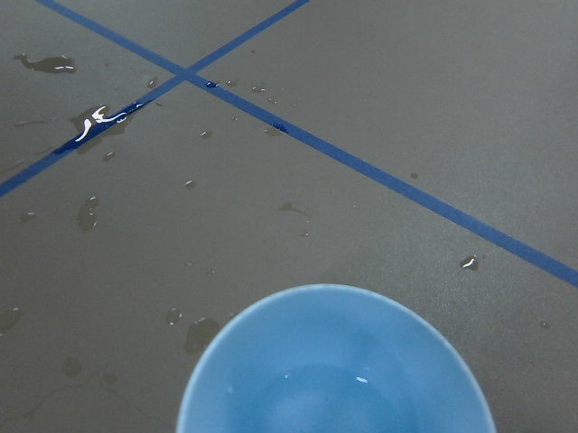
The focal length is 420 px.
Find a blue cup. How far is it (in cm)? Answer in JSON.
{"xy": [320, 358], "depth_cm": 16.1}
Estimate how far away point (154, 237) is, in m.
0.234
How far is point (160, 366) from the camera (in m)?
0.192
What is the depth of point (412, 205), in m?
0.248
